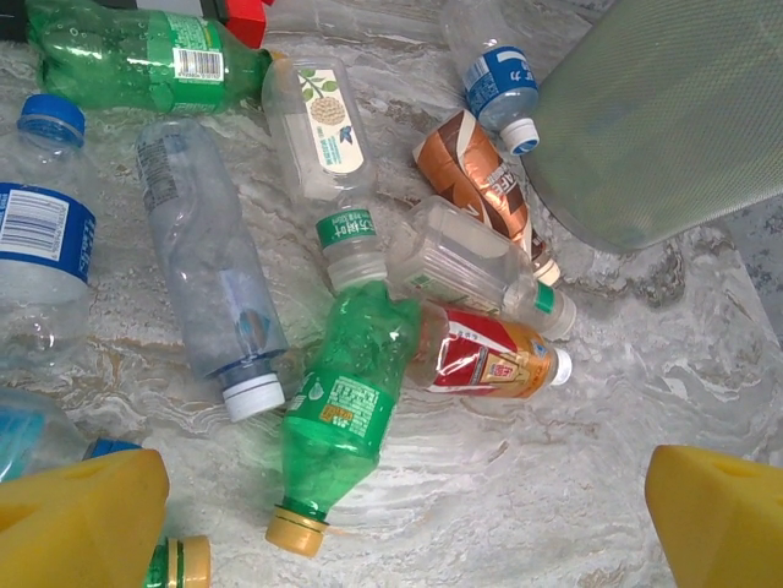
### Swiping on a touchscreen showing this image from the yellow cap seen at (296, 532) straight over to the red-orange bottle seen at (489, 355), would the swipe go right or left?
Right.

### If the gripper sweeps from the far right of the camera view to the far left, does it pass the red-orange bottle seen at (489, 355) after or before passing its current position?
Before.

